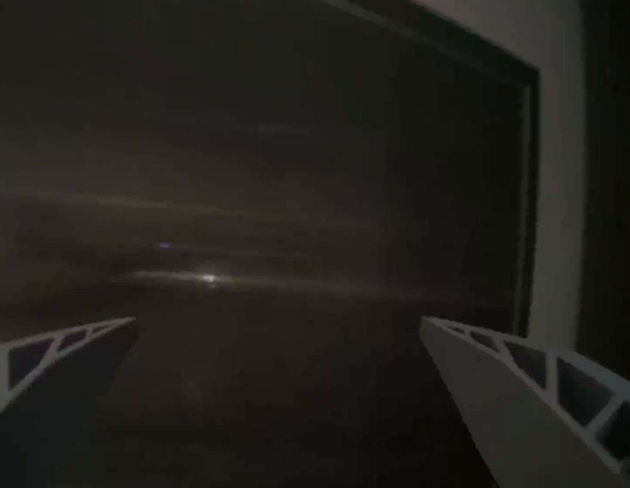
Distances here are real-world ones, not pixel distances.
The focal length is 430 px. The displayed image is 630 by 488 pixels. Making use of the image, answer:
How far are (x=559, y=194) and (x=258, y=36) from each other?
1.082 ft

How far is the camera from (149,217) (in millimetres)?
188

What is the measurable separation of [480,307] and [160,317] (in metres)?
0.240

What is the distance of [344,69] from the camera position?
245 mm

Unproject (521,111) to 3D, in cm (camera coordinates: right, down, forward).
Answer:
(17.6, -11.0, 35.1)

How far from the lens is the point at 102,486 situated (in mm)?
183

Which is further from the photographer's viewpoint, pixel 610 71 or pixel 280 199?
pixel 610 71

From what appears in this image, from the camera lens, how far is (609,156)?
46.6 centimetres

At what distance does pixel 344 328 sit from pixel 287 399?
5.2 centimetres

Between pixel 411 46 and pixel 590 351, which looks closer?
pixel 411 46

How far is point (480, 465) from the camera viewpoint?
347 mm

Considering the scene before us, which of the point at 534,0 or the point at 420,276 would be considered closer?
the point at 420,276

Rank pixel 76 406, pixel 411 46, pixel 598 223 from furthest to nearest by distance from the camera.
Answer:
pixel 598 223 → pixel 411 46 → pixel 76 406

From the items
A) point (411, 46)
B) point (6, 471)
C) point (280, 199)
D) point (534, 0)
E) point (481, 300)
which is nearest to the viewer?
point (6, 471)

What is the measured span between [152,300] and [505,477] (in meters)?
0.159

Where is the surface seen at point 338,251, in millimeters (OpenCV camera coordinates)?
(15, 5, 250)

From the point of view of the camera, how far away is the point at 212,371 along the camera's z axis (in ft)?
0.690

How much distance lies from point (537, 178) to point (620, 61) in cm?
26.2

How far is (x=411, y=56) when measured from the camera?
0.903 feet

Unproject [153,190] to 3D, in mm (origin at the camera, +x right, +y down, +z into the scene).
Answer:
(-74, -24, 188)

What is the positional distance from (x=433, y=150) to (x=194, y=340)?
198mm

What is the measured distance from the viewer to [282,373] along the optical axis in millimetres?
234

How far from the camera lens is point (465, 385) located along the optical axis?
9.3cm
